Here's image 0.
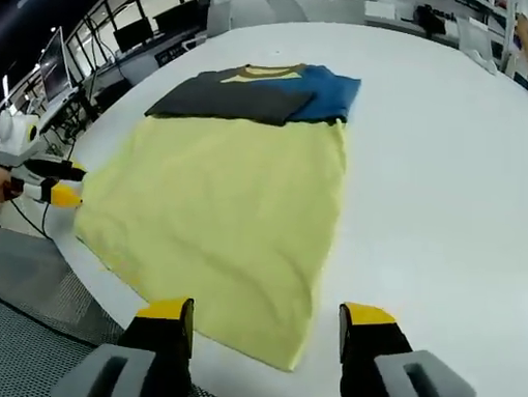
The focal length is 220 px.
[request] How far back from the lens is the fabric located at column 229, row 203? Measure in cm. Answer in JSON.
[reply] {"estimate_cm": 19.3}
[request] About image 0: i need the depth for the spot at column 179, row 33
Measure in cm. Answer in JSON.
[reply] {"estimate_cm": 175.0}
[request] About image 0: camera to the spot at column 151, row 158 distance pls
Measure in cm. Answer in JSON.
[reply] {"estimate_cm": 26.4}
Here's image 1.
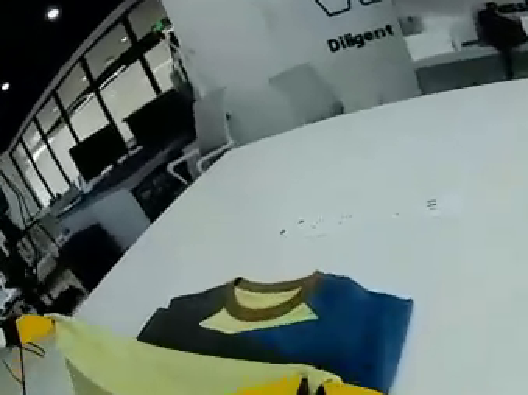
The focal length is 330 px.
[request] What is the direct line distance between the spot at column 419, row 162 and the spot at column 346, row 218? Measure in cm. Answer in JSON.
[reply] {"estimate_cm": 17.9}
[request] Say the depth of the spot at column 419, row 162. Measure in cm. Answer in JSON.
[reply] {"estimate_cm": 51.4}
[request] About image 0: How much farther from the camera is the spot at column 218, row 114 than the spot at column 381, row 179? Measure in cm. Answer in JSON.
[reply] {"estimate_cm": 10.6}
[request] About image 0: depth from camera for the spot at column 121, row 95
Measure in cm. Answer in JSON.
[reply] {"estimate_cm": 193.2}
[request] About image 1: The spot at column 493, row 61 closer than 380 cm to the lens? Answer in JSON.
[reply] {"estimate": true}
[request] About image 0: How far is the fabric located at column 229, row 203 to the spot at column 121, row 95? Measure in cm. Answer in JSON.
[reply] {"estimate_cm": 267.2}
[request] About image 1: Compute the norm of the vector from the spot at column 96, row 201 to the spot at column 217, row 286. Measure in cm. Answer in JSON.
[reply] {"estimate_cm": 219.5}
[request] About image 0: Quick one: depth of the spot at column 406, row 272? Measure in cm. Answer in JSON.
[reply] {"estimate_cm": 12.8}
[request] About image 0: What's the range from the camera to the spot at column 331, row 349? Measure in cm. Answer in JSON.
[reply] {"estimate_cm": 11.0}
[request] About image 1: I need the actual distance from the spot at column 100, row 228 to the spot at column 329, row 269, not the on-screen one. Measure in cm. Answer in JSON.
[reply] {"estimate_cm": 245.8}
